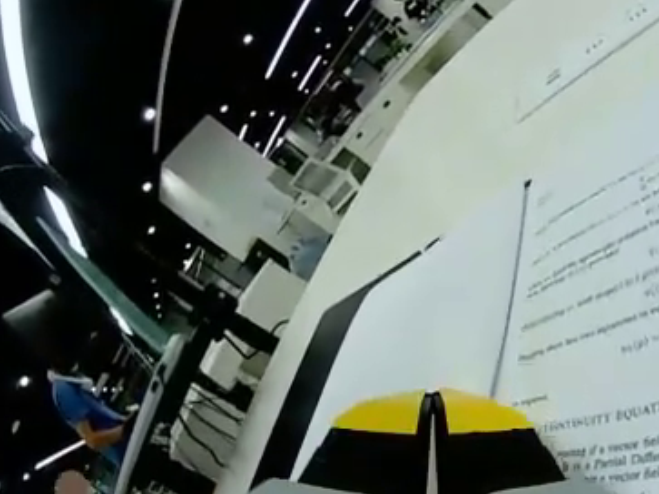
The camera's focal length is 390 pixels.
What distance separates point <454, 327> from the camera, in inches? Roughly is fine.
7 in

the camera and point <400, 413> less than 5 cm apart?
no

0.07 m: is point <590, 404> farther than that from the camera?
yes

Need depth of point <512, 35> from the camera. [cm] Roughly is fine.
48 cm

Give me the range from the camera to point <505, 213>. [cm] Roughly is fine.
21 cm

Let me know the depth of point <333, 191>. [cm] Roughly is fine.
331 cm

